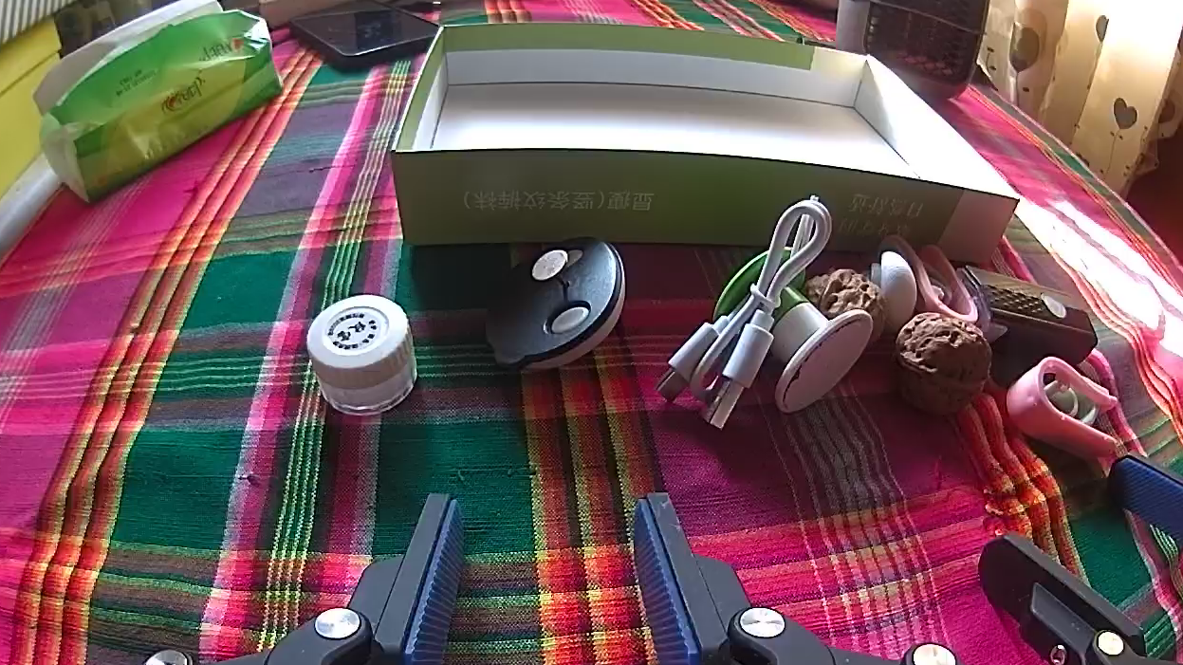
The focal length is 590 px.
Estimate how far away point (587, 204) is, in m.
0.18
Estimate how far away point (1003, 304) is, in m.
0.15
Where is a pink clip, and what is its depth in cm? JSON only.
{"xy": [1034, 415], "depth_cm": 13.4}
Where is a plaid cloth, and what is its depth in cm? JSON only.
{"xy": [122, 471], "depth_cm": 13.1}
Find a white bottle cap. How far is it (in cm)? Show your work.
Position in the image: (360, 341)
Edge pixels: (315, 371), (412, 339)
Apparent span = √((412 - 315)² + (371 - 339)²) = 102 px
Real span ≈ 2.5 cm
Distance = focal length × real span / apparent span = 590 × 2.5 / 102 = 14.5 cm
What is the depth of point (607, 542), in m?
0.12
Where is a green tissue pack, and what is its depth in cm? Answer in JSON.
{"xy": [155, 98], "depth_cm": 22.9}
